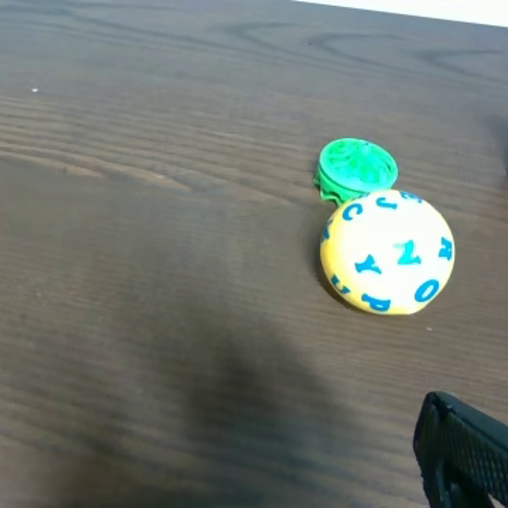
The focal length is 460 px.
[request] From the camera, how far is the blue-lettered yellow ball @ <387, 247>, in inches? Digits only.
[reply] 8.4
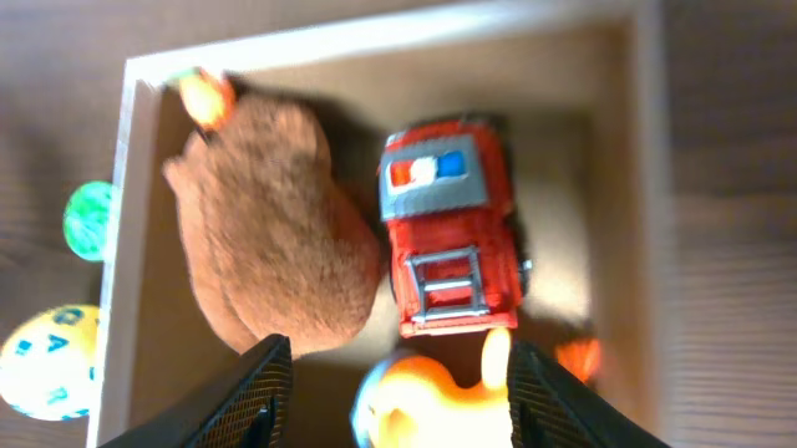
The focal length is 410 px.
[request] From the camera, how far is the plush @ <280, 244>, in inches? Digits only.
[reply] 5.7
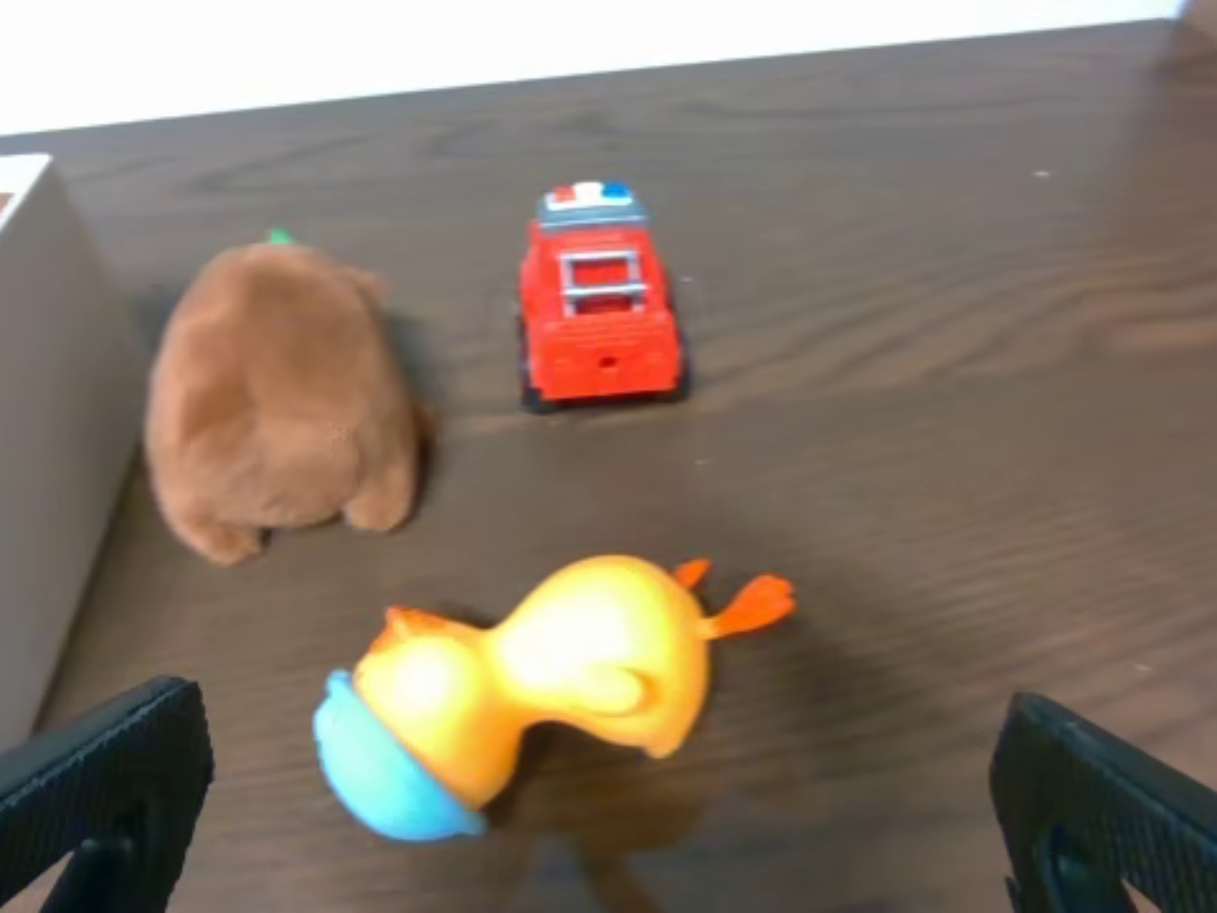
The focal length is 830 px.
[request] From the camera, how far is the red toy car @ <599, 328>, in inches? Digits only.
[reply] 11.3
